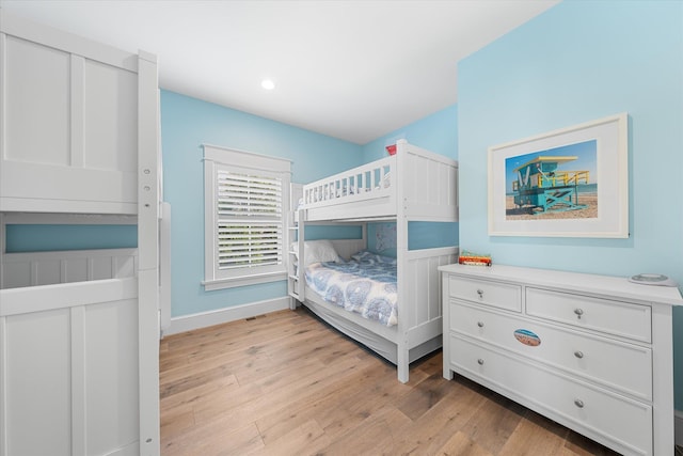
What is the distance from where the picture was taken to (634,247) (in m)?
1.35

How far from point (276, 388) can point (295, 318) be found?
1.29 meters

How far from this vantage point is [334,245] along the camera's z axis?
3.65 m

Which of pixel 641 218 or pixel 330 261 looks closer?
pixel 641 218

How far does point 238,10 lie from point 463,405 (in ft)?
9.75

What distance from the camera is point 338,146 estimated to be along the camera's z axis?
13.0 ft

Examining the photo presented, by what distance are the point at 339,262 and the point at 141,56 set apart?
2.84 metres

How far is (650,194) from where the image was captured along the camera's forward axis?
4.29ft

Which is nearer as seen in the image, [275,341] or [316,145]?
[275,341]

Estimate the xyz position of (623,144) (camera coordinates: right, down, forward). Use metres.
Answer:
(1.58, -0.47, 1.36)

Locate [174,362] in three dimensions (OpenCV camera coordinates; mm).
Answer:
(-1389, 1118, 2012)

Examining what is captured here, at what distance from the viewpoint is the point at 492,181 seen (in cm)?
191

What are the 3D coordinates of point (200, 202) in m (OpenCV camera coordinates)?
(-1.62, -0.29, 2.76)

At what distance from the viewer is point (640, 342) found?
105 cm

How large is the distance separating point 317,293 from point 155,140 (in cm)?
218

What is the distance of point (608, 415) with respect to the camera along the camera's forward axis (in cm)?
113

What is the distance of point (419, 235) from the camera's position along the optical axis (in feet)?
10.3

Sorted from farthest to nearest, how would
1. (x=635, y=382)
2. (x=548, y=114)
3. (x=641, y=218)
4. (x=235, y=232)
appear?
(x=235, y=232) > (x=548, y=114) > (x=641, y=218) > (x=635, y=382)

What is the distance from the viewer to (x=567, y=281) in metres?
1.29

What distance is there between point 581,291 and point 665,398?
0.47 meters

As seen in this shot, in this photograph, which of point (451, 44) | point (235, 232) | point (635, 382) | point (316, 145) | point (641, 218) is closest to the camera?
point (635, 382)

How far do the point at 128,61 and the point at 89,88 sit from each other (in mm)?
154

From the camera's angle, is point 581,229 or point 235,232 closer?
point 581,229
